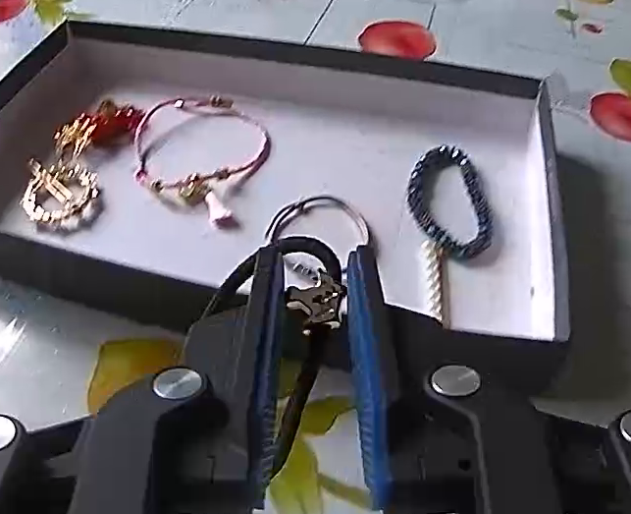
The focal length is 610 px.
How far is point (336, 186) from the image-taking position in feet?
0.989

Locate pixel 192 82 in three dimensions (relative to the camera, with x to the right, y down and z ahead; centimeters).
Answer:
(-7.5, -10.4, 35.0)

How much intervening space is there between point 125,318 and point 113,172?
9.2 centimetres

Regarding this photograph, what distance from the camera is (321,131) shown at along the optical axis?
328mm

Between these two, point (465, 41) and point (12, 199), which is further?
point (465, 41)

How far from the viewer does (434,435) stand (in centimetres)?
8.1

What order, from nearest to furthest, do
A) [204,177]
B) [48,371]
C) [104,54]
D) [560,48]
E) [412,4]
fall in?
[48,371], [204,177], [104,54], [560,48], [412,4]

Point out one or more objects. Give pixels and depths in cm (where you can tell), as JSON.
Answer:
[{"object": "silver ring bangle", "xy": [318, 210]}, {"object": "dark blue beaded bracelet", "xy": [450, 200]}, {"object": "pink bracelet", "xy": [205, 156]}, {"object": "small charm", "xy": [318, 299], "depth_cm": 13.2}]

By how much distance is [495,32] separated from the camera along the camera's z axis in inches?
16.17

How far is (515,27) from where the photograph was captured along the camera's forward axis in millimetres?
419

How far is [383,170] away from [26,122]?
8.15 inches

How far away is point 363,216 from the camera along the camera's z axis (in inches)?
11.32

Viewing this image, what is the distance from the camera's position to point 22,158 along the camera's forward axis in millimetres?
308

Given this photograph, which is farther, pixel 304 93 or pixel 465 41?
pixel 465 41

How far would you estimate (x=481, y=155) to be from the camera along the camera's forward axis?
1.043ft

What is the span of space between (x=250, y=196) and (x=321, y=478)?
0.474 ft

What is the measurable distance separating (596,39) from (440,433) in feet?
1.407

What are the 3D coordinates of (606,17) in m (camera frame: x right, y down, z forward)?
(0.249, -0.190, 0.438)
